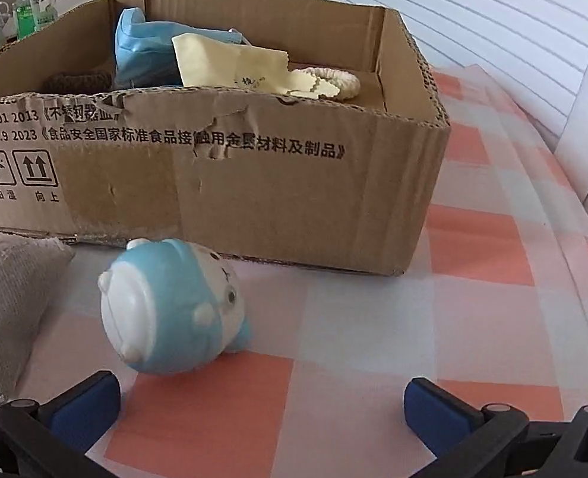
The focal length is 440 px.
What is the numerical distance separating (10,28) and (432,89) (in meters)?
0.825

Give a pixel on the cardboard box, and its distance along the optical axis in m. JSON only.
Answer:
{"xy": [219, 178], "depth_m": 0.164}

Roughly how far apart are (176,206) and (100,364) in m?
0.070

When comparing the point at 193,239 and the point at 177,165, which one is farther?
the point at 193,239

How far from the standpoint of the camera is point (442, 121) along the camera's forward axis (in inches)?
5.83

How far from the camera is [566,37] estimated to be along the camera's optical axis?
0.331 metres

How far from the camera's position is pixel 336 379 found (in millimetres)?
157

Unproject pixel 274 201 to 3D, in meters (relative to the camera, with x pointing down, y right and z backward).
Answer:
(-0.014, -0.007, -0.169)

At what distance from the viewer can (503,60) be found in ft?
1.402

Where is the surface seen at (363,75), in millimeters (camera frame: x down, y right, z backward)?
(-139, 60, -356)

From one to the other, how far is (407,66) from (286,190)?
0.416 ft

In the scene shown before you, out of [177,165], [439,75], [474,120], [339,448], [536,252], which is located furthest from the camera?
[439,75]

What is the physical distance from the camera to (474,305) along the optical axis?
0.185m

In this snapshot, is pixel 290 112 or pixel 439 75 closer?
pixel 290 112

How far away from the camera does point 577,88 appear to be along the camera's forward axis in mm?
336

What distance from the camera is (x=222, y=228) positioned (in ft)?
0.594

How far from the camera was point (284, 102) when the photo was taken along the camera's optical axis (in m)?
0.142

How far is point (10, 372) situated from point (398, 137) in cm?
16.3
